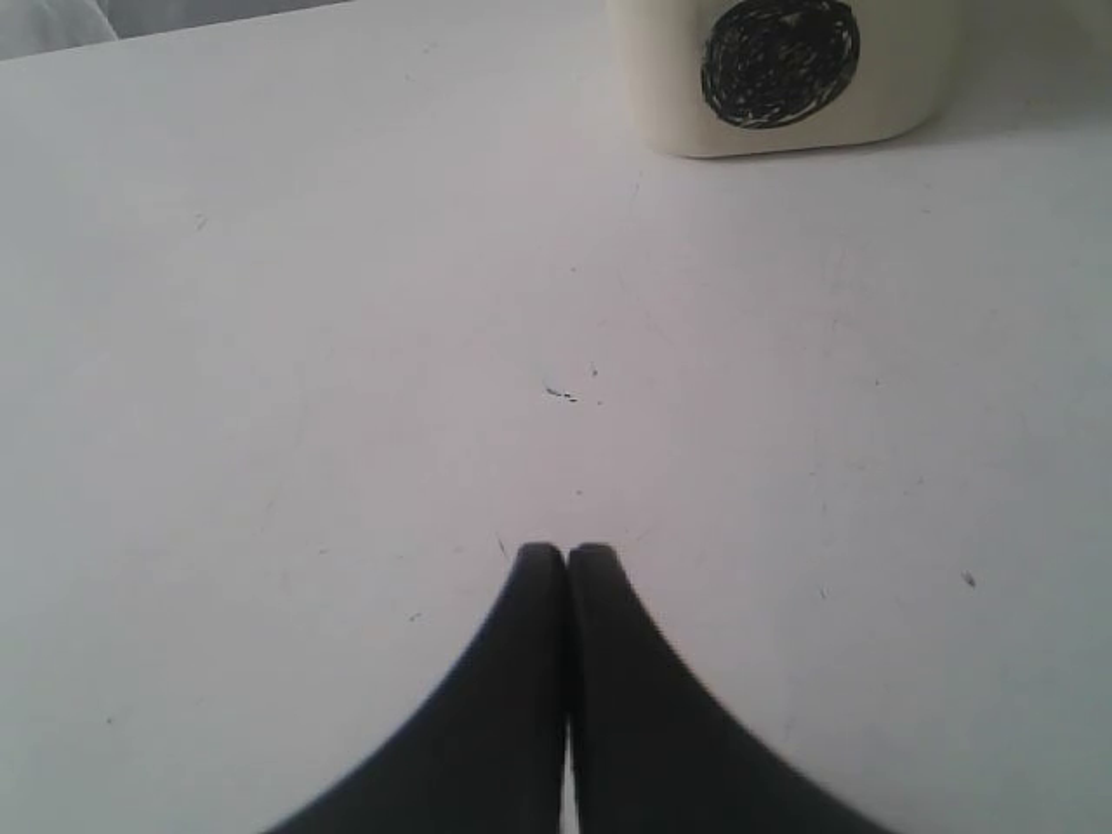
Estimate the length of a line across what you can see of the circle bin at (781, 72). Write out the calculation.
Physical span ≈ 16.1 cm
Edge pixels: (628, 78), (949, 78)
Apparent span = 949 - 628 = 321 px
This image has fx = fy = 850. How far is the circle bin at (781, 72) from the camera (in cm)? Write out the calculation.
Depth = focal length × physical span / apparent span = 850 × 16.1 / 321 = 42.6 cm
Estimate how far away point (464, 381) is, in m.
0.37
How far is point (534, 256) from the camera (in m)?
0.43
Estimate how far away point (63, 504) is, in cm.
35.3
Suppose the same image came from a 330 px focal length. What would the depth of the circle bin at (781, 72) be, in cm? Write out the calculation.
Depth = focal length × physical span / apparent span = 330 × 16.1 / 321 = 16.6 cm
